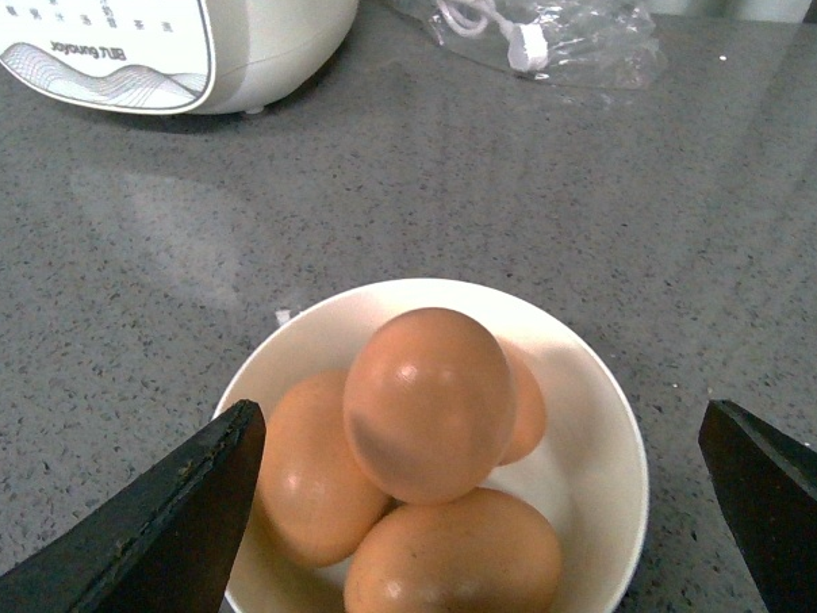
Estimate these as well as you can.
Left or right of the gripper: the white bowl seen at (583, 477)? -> Confirmed: right.
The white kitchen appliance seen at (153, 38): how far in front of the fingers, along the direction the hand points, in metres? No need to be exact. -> 0.23 m or so.
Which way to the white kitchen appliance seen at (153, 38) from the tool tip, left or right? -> I'm going with left.
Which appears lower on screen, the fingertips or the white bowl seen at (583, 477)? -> The white bowl seen at (583, 477) is lower in the shot.
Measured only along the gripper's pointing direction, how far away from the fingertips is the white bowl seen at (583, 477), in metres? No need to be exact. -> About 0.04 m along the axis.
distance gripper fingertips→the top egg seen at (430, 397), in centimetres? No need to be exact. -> 2 cm in a straight line.
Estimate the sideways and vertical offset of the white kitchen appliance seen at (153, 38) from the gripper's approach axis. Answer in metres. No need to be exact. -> Move 0.15 m left and 0.05 m up.
